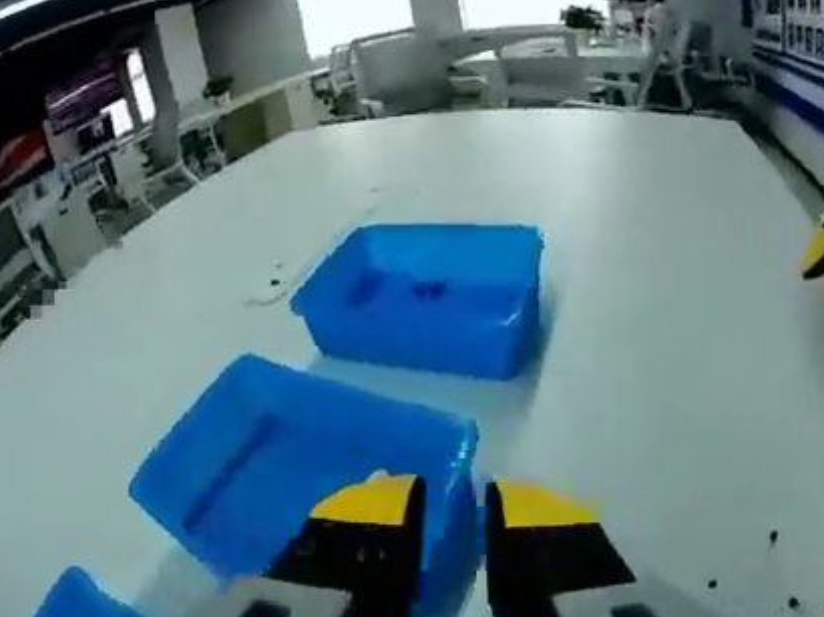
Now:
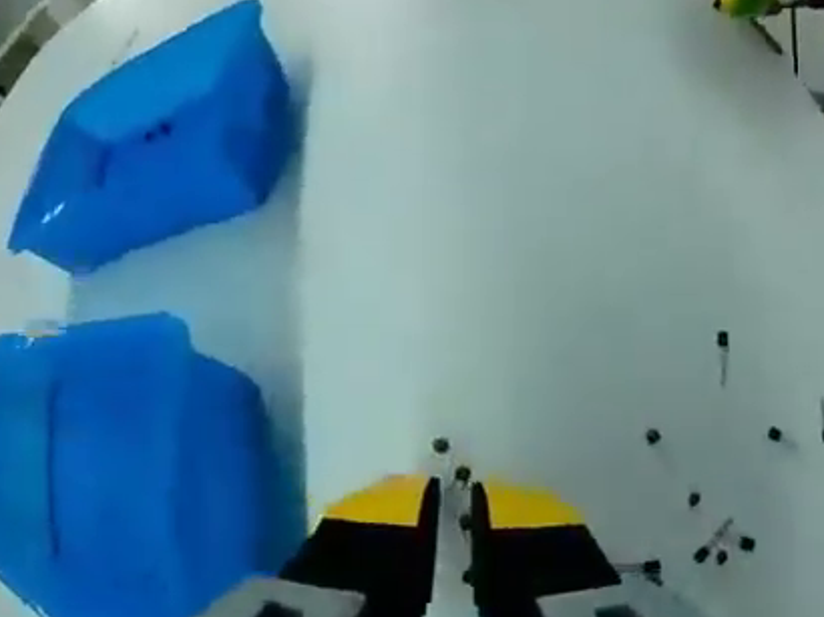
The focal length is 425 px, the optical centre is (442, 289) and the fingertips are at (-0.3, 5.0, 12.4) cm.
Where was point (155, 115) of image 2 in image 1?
[433, 276]
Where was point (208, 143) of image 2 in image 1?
[480, 323]
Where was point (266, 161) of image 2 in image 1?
[516, 357]
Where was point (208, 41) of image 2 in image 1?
[497, 246]
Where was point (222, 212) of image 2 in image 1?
[475, 371]
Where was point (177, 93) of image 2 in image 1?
[460, 271]
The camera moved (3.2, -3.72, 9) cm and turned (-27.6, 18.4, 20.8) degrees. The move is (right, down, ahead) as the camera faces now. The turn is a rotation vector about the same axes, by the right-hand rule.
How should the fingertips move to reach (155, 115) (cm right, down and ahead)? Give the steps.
Match in image 1: (433, 276)
Lens distortion: too large to triangulate
Depth ~ 21.2 cm
Right of the camera ~ -18.6 cm
Down from the camera ~ -11.3 cm
Offset = (right, down, depth) - fingertips = (-18.6, -11.3, 21.2) - (-0.3, 5.0, 12.4) = (-18.3, -16.3, 8.8) cm
Between the fingers? no
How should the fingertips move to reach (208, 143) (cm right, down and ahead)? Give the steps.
Match in image 1: (480, 323)
Lens distortion: too large to triangulate
Depth ~ 13.3 cm
Right of the camera ~ -8.7 cm
Down from the camera ~ -5.4 cm
Offset = (right, down, depth) - fingertips = (-8.7, -5.4, 13.3) - (-0.3, 5.0, 12.4) = (-8.4, -10.4, 0.9) cm
Between the fingers? no
